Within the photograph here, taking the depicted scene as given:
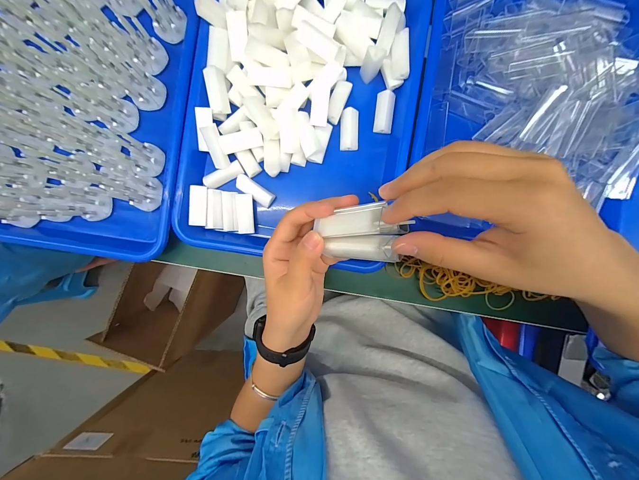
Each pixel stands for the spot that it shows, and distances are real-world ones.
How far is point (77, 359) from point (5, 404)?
328 mm

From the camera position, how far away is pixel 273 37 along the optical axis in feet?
0.954

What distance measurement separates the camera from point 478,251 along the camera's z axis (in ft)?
0.511

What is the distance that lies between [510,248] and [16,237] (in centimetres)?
46.4

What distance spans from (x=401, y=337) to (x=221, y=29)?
42.8cm

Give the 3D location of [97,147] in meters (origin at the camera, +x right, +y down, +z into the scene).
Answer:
(-0.250, -0.104, 0.304)

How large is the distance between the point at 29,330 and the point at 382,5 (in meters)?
1.474

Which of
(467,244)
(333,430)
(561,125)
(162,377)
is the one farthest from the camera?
(162,377)

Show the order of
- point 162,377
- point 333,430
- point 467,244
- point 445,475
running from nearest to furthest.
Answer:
point 467,244 → point 445,475 → point 333,430 → point 162,377

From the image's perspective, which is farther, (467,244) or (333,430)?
(333,430)

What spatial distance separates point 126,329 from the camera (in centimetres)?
65.8

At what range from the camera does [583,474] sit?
0.171 metres

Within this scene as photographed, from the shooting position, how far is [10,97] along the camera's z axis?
28.3cm

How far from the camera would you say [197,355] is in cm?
90.7

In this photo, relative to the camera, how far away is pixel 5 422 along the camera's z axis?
1.053 meters

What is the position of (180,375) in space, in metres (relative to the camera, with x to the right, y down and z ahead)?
(-0.427, 0.418, 0.830)

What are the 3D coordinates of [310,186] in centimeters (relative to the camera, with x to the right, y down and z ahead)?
(-1.1, -6.5, 32.7)

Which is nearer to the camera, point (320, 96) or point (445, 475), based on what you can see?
point (445, 475)

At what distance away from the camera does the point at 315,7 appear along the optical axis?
0.977 ft

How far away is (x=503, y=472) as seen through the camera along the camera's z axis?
0.186 m

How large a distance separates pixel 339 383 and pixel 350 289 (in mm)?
106

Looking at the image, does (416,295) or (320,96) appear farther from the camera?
(416,295)

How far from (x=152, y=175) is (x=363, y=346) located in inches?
13.10
